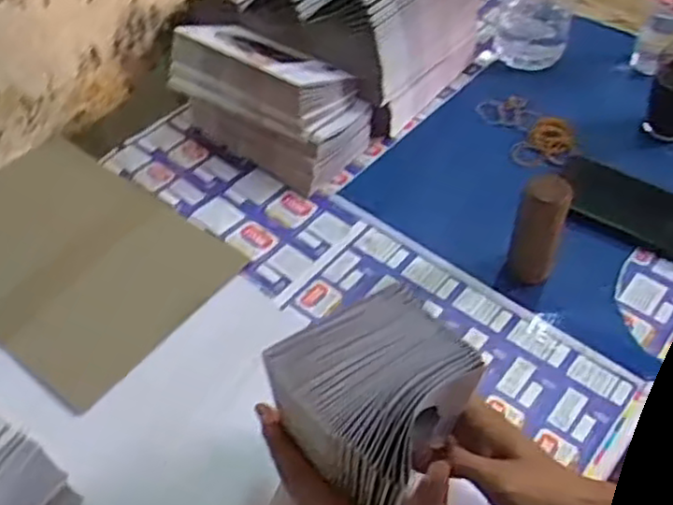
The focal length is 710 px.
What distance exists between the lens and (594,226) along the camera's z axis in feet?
2.27

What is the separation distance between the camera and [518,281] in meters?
0.66

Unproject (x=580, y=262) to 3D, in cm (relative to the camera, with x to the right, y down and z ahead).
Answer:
(23.0, 0.9, 67.1)

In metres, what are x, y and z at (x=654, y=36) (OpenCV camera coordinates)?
(0.360, -0.245, 0.807)

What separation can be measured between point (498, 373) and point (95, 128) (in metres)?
0.55

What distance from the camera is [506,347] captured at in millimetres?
620

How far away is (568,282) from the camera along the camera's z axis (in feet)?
2.15

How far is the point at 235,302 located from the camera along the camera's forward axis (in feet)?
2.15

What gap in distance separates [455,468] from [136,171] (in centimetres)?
49.3

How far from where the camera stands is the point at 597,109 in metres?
0.82

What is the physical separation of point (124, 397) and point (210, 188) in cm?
24.9

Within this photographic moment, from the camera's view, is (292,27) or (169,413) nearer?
(169,413)

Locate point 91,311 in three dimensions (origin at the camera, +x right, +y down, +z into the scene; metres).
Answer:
(-0.237, 0.057, 0.690)

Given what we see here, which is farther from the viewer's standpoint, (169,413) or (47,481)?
(169,413)

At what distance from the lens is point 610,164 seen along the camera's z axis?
0.74 meters

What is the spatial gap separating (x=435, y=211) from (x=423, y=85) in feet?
0.53

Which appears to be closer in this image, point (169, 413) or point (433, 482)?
point (433, 482)

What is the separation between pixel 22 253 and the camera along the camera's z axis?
28.84 inches

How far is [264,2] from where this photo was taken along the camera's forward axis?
30.40 inches

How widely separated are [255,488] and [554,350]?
27.7 centimetres

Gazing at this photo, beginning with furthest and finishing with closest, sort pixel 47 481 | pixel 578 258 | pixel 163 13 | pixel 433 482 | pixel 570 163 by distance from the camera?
1. pixel 163 13
2. pixel 570 163
3. pixel 578 258
4. pixel 47 481
5. pixel 433 482

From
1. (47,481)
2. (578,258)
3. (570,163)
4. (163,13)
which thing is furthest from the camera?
(163,13)

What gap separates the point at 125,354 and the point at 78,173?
0.21 metres
